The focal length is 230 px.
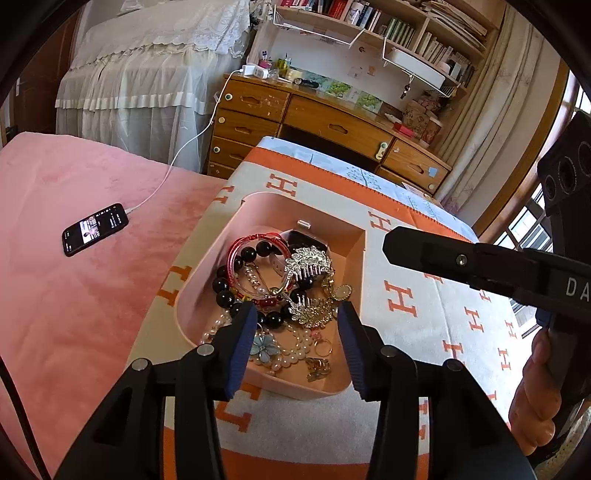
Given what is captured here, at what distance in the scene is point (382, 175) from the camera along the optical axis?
99.4 centimetres

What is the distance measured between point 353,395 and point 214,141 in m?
1.20

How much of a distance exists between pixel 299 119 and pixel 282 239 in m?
0.89

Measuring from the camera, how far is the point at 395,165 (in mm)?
941

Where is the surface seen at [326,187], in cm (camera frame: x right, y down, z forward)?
(5.5, -10.9, 38.0)

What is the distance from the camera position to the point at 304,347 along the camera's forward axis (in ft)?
0.58

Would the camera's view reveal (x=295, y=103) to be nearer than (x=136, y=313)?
No

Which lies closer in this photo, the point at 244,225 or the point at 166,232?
the point at 244,225

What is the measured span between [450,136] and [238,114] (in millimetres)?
1111

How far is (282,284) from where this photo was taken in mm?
184

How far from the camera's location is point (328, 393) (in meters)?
0.12

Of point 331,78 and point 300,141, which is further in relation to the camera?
point 331,78

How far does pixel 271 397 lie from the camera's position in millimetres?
146

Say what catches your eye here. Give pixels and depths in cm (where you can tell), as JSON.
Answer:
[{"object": "pink box", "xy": [314, 393], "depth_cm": 12.1}, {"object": "silver rhinestone comb", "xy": [308, 258], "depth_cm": 20.0}, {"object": "flower brooch", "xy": [264, 345], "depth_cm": 15.3}, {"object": "red bangle", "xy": [236, 247]}, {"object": "wooden desk", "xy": [332, 125], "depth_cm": 88.9}, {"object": "black bead bracelet", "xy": [221, 284]}]

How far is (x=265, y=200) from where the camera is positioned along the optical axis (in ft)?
0.78

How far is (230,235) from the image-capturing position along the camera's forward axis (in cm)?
20.1

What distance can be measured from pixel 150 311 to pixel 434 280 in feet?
1.21

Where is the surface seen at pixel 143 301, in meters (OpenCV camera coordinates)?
(-0.224, 0.075, 0.277)
